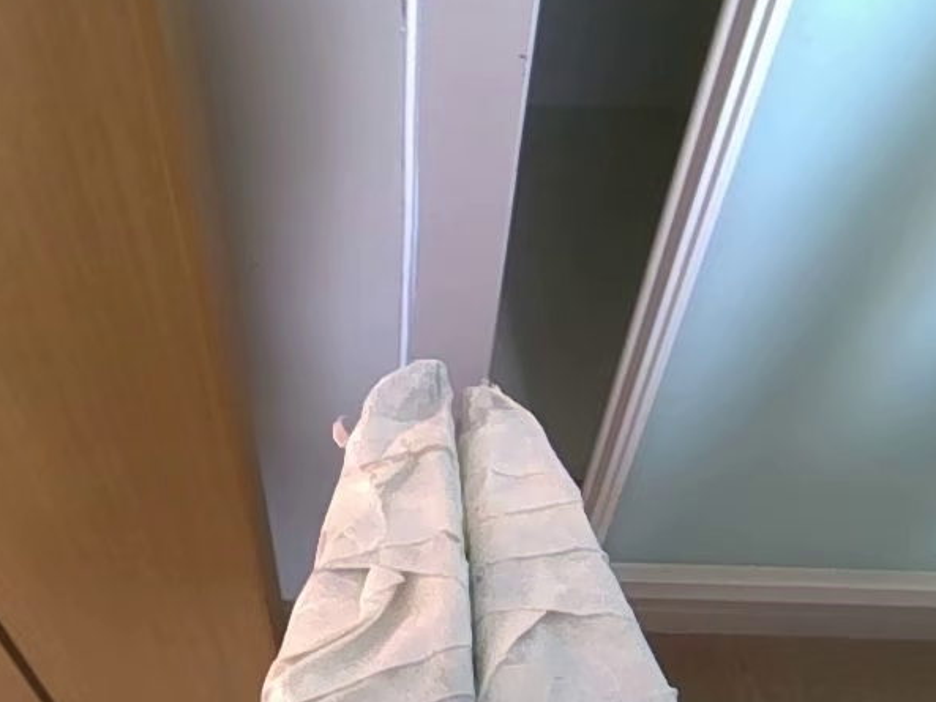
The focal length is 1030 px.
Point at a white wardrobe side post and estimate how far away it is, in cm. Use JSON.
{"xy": [464, 153], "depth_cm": 45.9}
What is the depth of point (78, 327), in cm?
36.6
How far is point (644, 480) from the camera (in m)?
0.719
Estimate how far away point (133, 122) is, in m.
0.297
